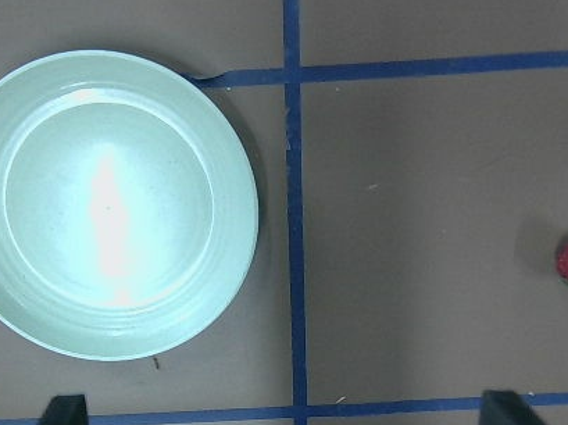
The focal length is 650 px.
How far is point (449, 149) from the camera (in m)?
0.417
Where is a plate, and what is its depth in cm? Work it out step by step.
Pixel: (103, 207)
Edges: (100, 52), (100, 360)
Size in the image = 360 - 52 = 308 px
Real size ~ 19.7 cm
Depth = focal length * real size / size in the image = 650 * 19.7 / 308 = 41.6 cm
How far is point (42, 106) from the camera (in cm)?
40.1
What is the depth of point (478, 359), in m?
0.459
